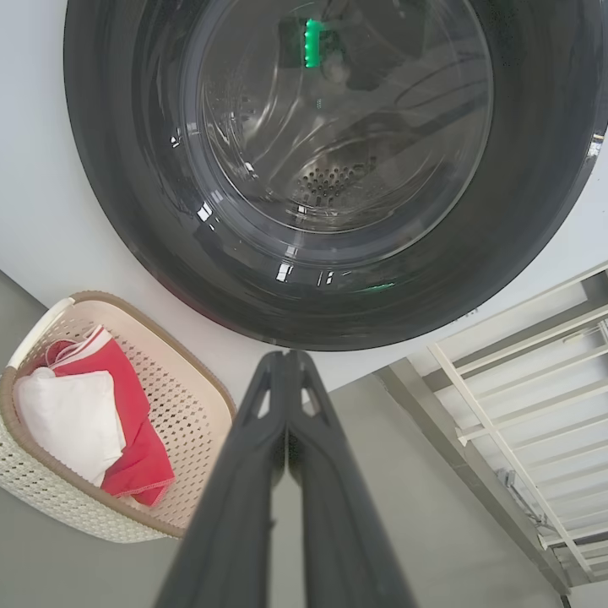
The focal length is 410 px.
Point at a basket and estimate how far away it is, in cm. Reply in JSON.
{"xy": [192, 410], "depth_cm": 63.7}
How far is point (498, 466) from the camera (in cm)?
222.9
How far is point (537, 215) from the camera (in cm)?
40.3
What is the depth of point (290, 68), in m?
0.419
